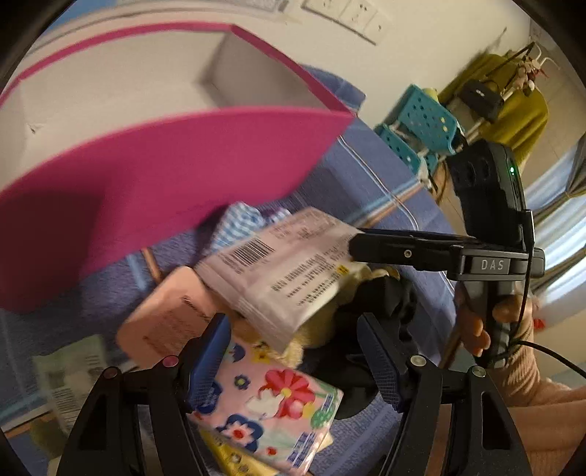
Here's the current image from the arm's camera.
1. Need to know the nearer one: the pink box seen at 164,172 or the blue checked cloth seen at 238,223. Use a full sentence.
Of the pink box seen at 164,172 and the blue checked cloth seen at 238,223, nearest the camera position is the pink box.
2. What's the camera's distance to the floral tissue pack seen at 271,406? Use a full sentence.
The floral tissue pack seen at 271,406 has a depth from the camera of 0.090 m.
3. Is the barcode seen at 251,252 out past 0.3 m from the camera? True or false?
false
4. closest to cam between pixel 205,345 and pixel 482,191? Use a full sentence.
Of the two, pixel 205,345 and pixel 482,191, the one nearest the camera is pixel 205,345.
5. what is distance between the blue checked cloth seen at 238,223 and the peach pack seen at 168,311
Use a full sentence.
The peach pack seen at 168,311 lies at a distance from the blue checked cloth seen at 238,223 of about 0.075 m.
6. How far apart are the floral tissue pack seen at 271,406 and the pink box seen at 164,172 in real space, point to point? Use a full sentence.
The pink box seen at 164,172 lies at a distance from the floral tissue pack seen at 271,406 of about 0.123 m.
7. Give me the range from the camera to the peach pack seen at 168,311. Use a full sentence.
The peach pack seen at 168,311 is at a depth of 0.119 m.
